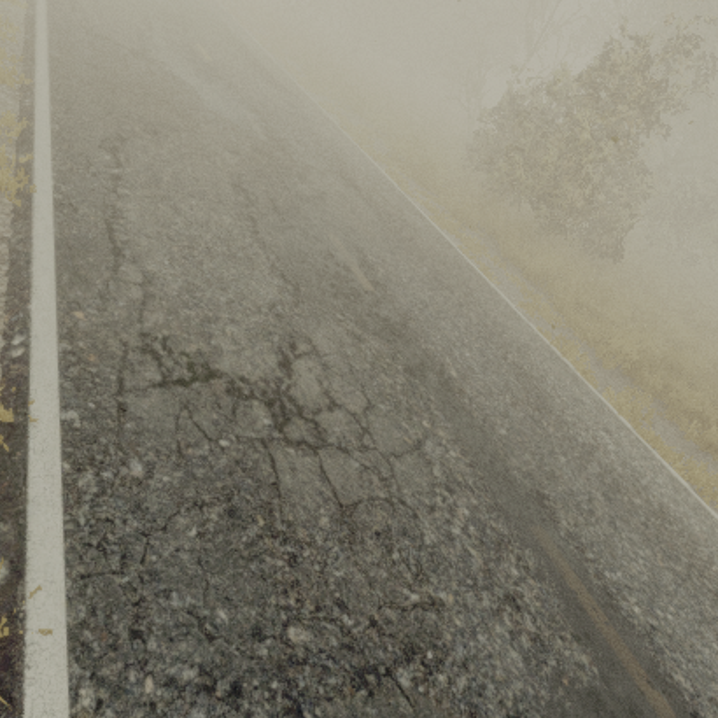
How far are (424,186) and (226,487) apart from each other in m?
12.8

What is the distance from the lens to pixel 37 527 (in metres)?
2.86

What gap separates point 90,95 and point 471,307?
6.43 m

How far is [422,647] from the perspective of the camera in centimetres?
329

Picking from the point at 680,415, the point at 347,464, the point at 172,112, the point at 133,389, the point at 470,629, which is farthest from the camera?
the point at 680,415

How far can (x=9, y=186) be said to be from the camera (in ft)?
17.5

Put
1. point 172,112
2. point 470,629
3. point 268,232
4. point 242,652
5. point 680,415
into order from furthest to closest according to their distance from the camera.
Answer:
point 680,415
point 172,112
point 268,232
point 470,629
point 242,652

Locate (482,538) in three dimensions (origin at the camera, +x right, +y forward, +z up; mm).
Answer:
(934, 4290, -1366)

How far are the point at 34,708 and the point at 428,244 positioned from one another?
8960 mm

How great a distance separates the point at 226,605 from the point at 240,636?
0.60 feet

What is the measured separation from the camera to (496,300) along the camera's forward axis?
9.50 metres

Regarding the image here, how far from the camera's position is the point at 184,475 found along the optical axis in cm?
351

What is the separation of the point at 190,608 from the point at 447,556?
186cm

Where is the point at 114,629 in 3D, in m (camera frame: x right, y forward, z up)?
(-1.17, 2.64, -1.29)

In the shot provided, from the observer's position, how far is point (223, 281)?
18.3 feet

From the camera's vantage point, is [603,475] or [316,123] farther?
[316,123]

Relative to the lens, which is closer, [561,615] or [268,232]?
[561,615]

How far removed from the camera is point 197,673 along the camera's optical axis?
2639 millimetres

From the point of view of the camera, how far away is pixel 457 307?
8.13 m

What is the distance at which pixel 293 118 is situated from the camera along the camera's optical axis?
1295 centimetres

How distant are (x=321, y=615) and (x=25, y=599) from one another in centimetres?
151

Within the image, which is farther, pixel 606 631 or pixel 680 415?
pixel 680 415
